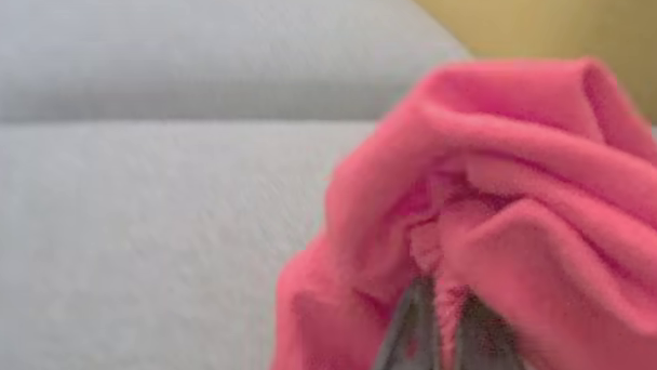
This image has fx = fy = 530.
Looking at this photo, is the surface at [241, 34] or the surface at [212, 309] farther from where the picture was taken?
surface at [241, 34]
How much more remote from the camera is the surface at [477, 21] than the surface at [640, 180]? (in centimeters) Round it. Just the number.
71
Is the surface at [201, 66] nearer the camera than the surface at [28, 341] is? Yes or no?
no
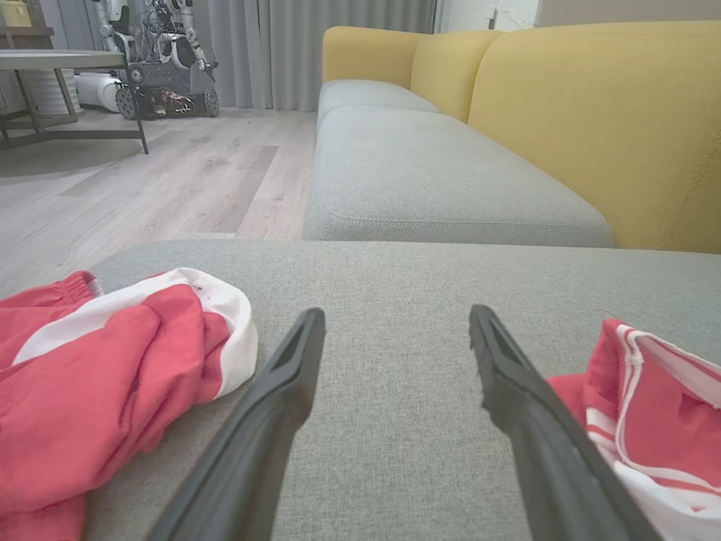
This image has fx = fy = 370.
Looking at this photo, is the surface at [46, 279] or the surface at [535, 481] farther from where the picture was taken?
surface at [46, 279]
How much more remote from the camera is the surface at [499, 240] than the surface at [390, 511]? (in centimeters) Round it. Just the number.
43
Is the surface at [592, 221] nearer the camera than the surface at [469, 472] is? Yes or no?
no
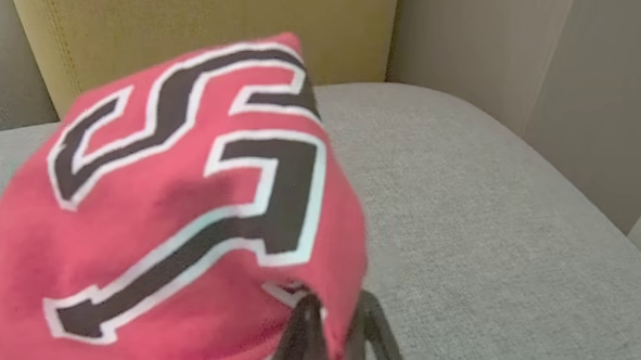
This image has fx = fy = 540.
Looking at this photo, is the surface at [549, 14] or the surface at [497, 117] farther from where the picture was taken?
surface at [497, 117]
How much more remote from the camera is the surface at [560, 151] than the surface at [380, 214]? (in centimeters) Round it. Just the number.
18
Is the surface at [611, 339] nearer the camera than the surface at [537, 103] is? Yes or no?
yes
